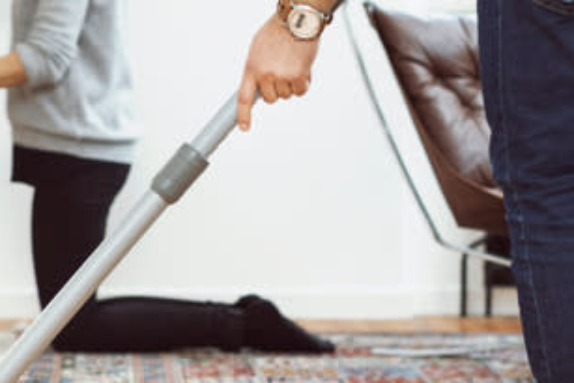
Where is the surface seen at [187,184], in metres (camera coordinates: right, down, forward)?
(-0.11, -0.01, 1.56)

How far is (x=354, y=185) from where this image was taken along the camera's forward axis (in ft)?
11.7

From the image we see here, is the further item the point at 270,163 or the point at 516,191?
the point at 270,163

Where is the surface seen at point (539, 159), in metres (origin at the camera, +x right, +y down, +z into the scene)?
(0.25, -0.03, 1.43)

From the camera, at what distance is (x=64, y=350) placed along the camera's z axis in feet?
9.34

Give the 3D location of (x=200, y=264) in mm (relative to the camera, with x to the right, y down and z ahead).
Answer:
(-218, 185, 3531)

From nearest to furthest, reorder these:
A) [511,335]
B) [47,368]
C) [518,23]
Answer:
[518,23] → [47,368] → [511,335]

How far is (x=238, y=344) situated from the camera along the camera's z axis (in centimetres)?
286

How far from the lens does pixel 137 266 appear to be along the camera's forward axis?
351cm

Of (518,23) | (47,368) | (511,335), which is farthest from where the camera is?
(511,335)

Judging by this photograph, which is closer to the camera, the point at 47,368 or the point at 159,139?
the point at 47,368

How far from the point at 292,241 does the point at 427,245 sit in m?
0.37

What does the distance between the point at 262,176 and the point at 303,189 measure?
11 centimetres

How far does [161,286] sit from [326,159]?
1.73 ft

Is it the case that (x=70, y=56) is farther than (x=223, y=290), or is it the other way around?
(x=223, y=290)

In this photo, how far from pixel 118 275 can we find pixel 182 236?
0.63ft

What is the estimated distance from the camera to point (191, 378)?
259cm

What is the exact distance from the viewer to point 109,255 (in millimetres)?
1534

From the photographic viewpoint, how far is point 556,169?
4.69 ft

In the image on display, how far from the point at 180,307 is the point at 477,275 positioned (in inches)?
44.8

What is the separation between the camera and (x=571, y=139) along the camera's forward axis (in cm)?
142

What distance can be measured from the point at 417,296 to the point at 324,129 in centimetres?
51

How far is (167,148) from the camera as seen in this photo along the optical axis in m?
3.47
